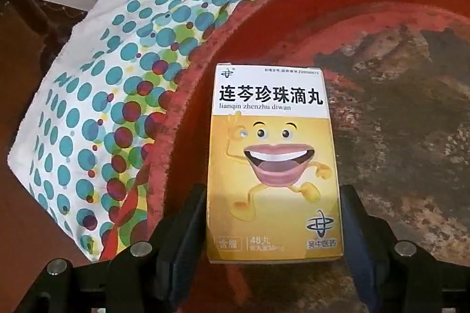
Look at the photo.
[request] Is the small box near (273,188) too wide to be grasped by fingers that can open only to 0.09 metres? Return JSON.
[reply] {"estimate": false}
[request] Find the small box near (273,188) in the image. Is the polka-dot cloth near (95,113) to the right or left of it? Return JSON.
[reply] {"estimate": "left"}
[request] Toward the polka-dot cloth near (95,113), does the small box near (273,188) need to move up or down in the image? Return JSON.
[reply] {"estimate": "up"}
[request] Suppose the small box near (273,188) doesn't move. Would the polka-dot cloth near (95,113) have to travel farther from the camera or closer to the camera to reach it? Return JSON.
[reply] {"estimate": "closer"}
